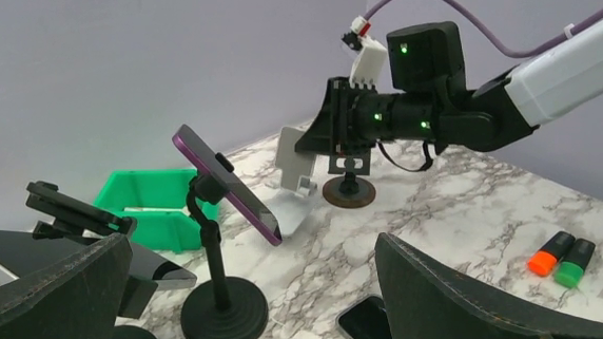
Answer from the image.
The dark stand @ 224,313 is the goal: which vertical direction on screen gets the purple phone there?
Down.
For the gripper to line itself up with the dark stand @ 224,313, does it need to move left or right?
Left.
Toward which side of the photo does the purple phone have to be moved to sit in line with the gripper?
Right.
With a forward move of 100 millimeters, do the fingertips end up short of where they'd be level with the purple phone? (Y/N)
Y.
